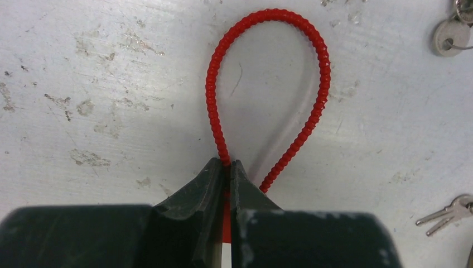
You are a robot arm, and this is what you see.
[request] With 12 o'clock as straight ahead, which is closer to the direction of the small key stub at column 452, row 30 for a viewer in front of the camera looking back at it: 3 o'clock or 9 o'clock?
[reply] 9 o'clock.
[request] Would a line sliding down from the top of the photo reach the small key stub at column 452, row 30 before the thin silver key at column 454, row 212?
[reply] Yes.
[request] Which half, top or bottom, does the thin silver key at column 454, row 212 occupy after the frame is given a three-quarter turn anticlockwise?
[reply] Bottom.
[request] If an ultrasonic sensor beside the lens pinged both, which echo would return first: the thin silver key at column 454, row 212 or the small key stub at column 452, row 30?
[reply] The small key stub.
